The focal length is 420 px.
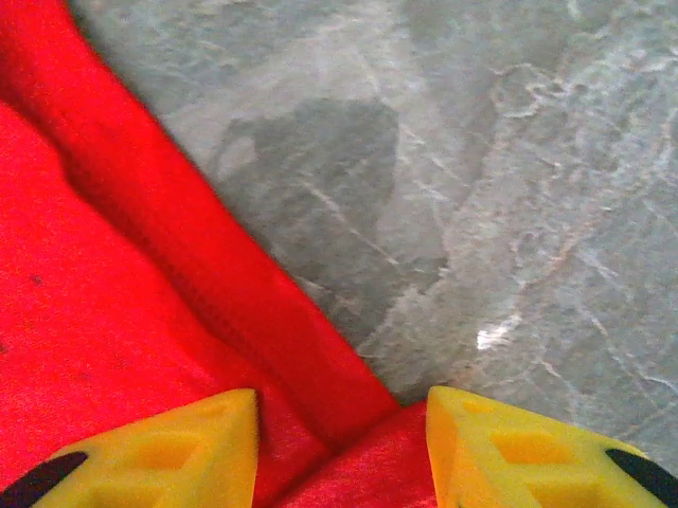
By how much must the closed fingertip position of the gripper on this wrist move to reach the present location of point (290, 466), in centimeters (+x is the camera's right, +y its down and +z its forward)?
(-1.2, 1.4, 0.1)

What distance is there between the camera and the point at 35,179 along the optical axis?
0.079 meters

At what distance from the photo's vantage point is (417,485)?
0.096 meters

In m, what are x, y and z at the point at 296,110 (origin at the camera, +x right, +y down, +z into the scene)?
(-0.009, -0.028, 0.081)

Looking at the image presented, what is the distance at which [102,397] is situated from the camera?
0.090 metres

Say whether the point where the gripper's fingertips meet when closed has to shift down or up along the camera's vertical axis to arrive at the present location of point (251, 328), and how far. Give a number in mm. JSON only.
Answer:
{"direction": "up", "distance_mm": 18}

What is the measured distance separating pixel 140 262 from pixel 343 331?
4.5cm

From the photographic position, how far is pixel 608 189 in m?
0.088

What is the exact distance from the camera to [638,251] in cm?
9.1

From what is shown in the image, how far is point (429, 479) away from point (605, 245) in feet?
0.220

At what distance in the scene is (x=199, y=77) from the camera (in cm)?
7.9

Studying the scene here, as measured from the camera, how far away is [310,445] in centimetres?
9.4

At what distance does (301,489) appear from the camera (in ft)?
0.309

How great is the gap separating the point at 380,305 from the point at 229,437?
40mm

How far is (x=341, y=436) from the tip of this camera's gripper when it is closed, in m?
0.008

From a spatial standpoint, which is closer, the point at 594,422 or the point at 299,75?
the point at 299,75

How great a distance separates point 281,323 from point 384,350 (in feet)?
0.079

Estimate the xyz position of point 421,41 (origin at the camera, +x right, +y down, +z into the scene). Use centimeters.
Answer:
(1.5, -4.0, 8.0)

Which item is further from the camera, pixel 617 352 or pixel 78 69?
pixel 617 352

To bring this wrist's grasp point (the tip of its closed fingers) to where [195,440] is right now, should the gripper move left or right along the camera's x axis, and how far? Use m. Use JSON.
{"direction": "left", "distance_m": 0.025}

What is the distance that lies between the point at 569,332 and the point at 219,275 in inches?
3.13

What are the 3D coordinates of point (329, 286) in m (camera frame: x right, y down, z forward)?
(-0.003, 0.008, 0.090)

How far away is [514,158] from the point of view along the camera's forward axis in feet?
0.280
